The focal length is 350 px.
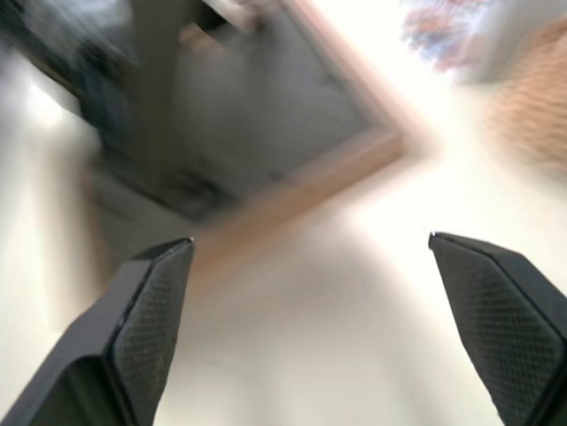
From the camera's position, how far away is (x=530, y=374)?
0.06m

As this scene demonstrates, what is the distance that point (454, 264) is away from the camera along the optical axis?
0.09 meters

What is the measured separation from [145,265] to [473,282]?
76 millimetres

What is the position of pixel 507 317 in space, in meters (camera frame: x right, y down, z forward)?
(0.046, 0.021, 0.069)

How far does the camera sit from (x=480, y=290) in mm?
79

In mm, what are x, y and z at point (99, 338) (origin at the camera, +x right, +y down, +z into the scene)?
(-30, 21, 58)

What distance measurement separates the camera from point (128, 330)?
62mm

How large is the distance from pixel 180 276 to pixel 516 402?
7.9 centimetres

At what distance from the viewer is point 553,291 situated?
65mm

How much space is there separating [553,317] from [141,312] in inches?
2.93

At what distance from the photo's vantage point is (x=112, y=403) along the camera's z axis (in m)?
0.06

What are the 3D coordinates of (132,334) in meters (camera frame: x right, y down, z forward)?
(-0.027, 0.022, 0.064)

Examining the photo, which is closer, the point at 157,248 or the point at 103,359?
the point at 103,359

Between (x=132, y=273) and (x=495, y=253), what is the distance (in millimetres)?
79

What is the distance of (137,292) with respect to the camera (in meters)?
0.07

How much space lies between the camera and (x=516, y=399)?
0.07m

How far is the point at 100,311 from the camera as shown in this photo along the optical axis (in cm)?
6.4
